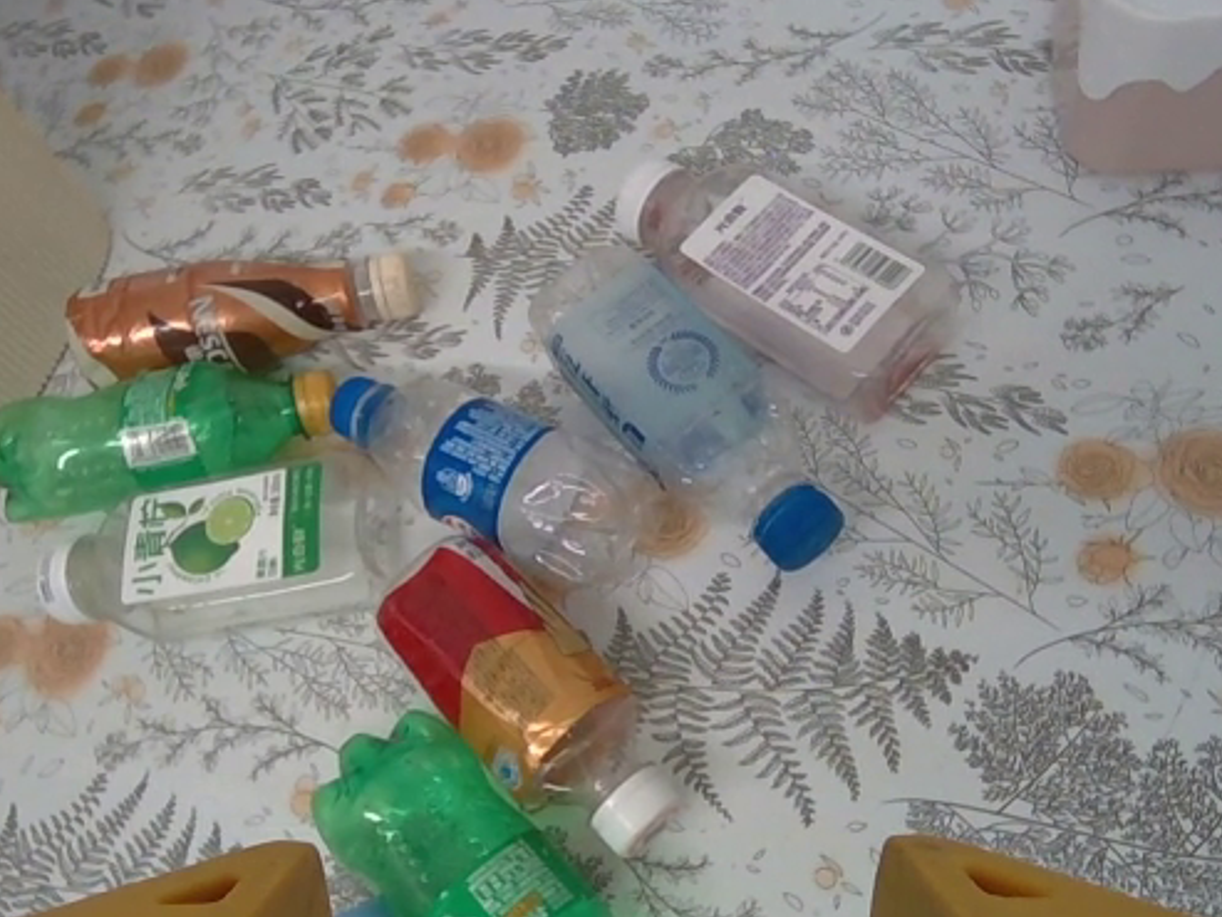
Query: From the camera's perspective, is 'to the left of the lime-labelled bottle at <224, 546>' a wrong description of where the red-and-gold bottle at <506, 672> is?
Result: yes
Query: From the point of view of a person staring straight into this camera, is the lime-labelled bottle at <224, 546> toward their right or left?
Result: right
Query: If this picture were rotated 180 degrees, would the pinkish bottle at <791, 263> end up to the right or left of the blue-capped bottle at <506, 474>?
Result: left
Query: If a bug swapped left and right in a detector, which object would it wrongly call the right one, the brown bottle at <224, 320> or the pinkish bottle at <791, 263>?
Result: the brown bottle
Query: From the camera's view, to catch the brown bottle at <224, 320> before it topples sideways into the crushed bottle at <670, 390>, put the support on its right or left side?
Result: right
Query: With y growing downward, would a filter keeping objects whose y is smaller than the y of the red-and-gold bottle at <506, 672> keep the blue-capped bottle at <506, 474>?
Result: yes
